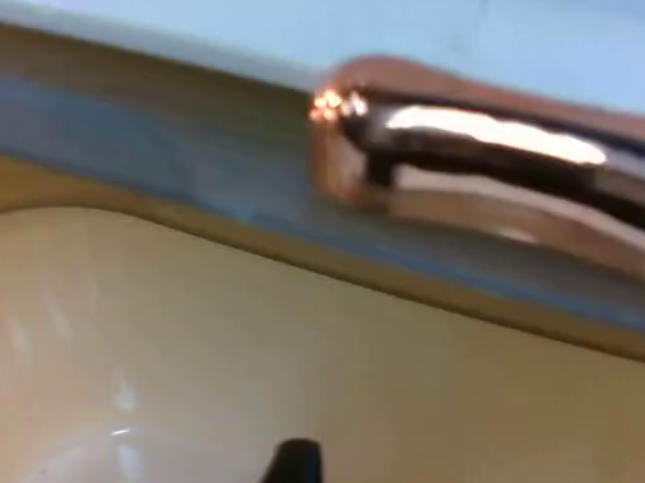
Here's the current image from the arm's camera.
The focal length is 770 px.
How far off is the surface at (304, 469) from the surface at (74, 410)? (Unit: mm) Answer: about 277 millimetres
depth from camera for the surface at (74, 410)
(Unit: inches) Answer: about 13.9 inches
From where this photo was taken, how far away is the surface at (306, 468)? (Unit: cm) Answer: about 10.2 centimetres
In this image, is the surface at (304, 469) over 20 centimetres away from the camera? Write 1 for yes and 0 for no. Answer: 0
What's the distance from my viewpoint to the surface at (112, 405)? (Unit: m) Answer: about 0.356 metres
